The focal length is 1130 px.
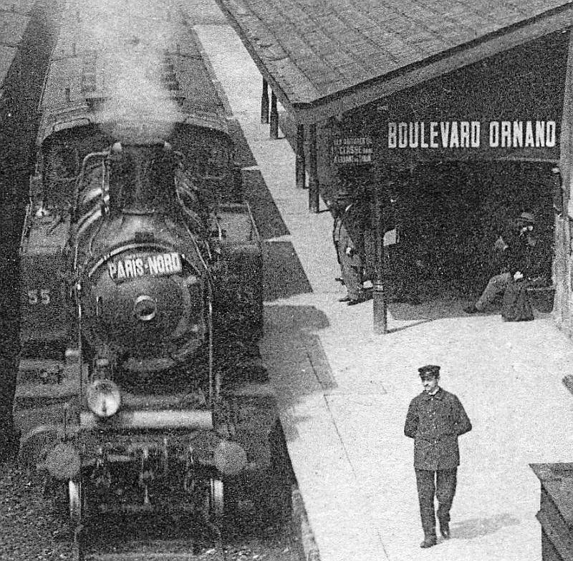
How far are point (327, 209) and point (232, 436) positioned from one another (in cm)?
998

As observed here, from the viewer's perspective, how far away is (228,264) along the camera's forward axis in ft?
36.2

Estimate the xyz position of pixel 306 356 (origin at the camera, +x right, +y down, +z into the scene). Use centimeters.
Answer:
(23, 85, 1249)

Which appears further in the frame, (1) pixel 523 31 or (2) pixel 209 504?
(1) pixel 523 31

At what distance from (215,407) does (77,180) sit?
2824 mm

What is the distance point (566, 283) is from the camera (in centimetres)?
1304

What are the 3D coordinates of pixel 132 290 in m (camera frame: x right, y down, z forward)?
(-1.21, 0.08, 8.85)

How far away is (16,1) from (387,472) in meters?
17.3

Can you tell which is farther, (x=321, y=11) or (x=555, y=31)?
(x=321, y=11)

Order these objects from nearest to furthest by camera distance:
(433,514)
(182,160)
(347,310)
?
(433,514)
(182,160)
(347,310)

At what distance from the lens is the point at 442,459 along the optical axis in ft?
27.0

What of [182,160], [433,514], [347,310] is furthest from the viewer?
[347,310]

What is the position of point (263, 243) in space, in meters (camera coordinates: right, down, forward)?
(-0.34, -0.55, 16.80)

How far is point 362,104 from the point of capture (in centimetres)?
1206

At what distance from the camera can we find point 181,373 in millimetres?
9305

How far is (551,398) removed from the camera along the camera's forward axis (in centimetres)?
1115

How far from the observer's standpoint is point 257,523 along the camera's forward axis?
9.45 metres

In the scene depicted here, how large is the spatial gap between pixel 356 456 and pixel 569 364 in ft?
10.8

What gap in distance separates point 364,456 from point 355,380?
1.93m

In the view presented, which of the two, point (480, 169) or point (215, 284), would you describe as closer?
point (215, 284)

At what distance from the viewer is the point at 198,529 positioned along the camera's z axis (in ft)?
30.6

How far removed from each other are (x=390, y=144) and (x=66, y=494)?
5.80 m

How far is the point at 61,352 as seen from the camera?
10.7m
